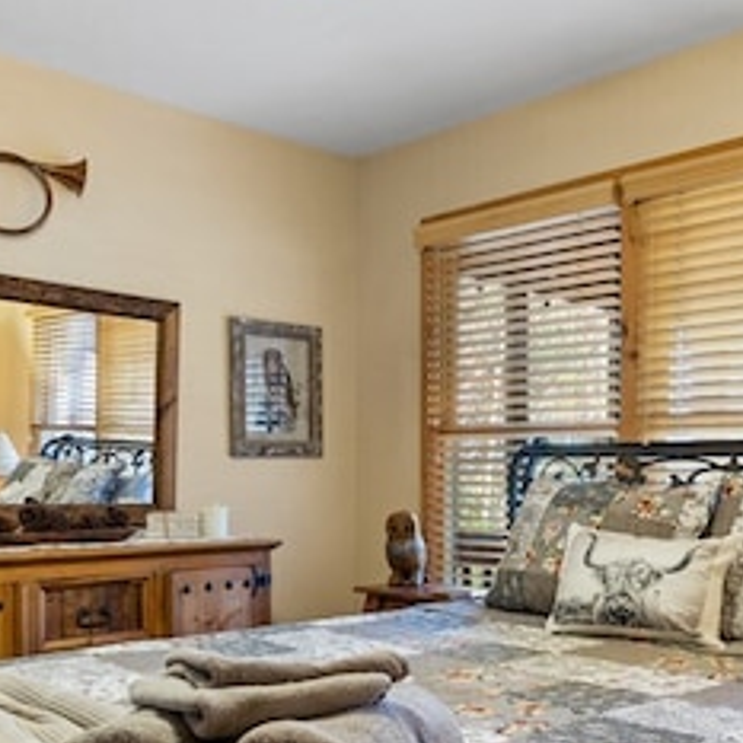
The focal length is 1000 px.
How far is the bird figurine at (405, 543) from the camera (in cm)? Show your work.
Opposite edges: (405, 509), (405, 586)
Physical size ≈ 28.6 cm
Apparent size = 586 − 509 = 77 px
Distance = focal length × physical size ÷ apparent size = 1000 × 28.6 ÷ 77 = 371.4 cm
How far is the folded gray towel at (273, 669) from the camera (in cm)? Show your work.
Opposite edges: (165, 669), (409, 668)
Physical size ≈ 31.3 cm
Apparent size = √((409 − 165)² + (669 − 668)²) = 244 px
Distance = focal length × physical size ÷ apparent size = 1000 × 31.3 ÷ 244 = 128.3 cm
